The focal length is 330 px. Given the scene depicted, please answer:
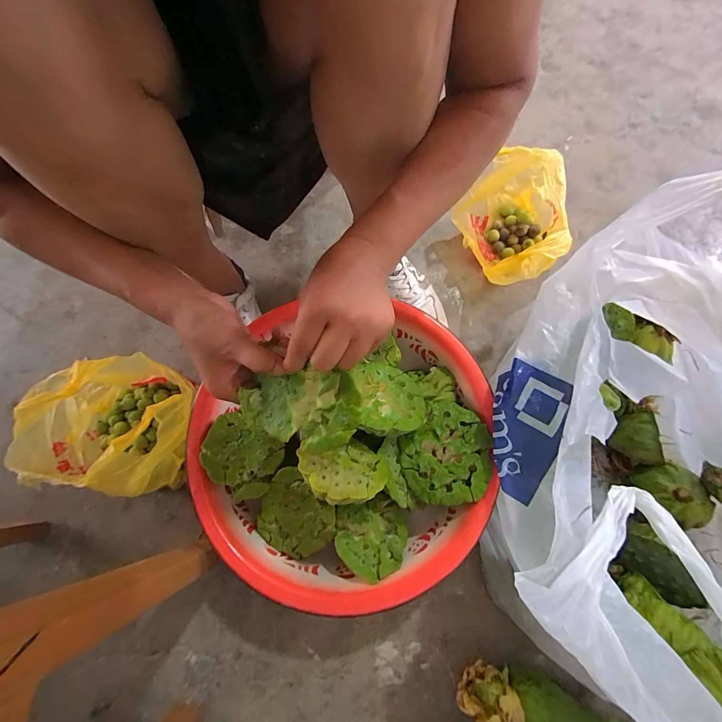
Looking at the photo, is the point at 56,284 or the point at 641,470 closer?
the point at 641,470

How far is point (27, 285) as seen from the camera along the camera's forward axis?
0.568m

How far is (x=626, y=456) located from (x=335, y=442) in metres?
0.419

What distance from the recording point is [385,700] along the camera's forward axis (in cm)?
38.0

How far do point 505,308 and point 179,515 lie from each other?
1.875ft

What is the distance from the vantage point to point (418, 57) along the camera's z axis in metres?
0.203

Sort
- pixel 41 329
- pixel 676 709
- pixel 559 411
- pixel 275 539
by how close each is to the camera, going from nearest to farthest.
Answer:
pixel 676 709 → pixel 559 411 → pixel 275 539 → pixel 41 329

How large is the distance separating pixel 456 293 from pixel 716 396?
0.345 meters

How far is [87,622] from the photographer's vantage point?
203mm

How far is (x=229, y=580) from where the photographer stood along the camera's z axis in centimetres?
42.4

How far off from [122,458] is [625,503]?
451 mm

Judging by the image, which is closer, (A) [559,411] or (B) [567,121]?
(A) [559,411]

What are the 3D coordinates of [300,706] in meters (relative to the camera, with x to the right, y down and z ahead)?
(-0.070, 0.396, 0.380)

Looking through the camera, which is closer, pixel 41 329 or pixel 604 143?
pixel 41 329

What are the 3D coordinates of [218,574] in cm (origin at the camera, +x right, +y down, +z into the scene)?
(-18.3, 27.3, 42.5)

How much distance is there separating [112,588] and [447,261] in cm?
57.8

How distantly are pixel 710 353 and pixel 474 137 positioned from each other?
1.116ft

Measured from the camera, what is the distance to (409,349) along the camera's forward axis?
470mm

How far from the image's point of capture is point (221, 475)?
0.353 metres

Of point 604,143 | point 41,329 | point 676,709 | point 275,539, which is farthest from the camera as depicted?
point 604,143

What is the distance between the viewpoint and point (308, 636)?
399mm

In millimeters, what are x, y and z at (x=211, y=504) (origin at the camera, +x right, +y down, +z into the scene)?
(-161, 154, 357)

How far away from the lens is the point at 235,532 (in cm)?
35.6
